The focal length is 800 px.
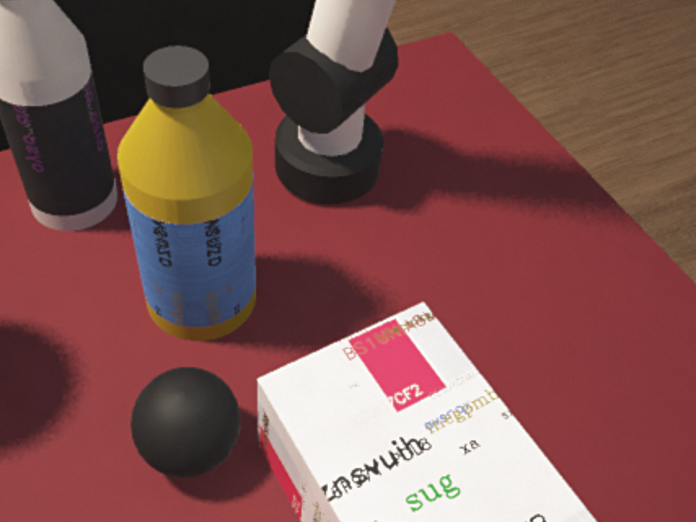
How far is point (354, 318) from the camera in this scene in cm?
50.2

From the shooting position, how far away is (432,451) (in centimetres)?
37.0

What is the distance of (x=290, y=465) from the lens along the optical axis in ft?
1.285

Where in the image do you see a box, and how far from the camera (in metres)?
(431, 490), 0.358 metres

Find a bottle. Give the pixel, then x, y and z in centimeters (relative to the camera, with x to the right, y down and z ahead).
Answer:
[44, 95], at (-17.1, -9.3, 44.2)

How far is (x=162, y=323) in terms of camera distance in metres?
0.481

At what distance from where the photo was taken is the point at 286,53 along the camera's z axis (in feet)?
1.585

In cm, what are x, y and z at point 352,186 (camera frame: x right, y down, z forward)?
(0.3, -5.1, 54.9)

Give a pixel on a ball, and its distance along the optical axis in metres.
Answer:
(185, 423), 0.391 metres

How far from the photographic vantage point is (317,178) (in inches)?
21.19

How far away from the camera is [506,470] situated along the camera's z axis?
36.7 centimetres

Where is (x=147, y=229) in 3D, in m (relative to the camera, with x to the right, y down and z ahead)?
(-0.104, -0.017, 0.411)

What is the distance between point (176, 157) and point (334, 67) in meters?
0.140

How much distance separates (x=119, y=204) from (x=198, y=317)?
131 millimetres

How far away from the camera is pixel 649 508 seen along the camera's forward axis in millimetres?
439
